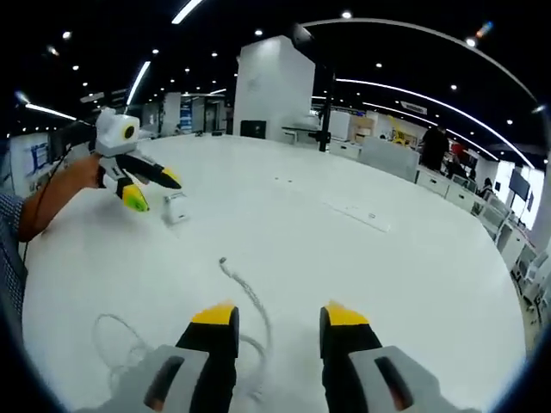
the spot at 257,306 observed depth: 14 cm
the spot at 250,70 camera depth: 229 cm
the spot at 419,292 observed depth: 16 cm
the spot at 424,227 farther than the spot at 294,348 by: 19 cm
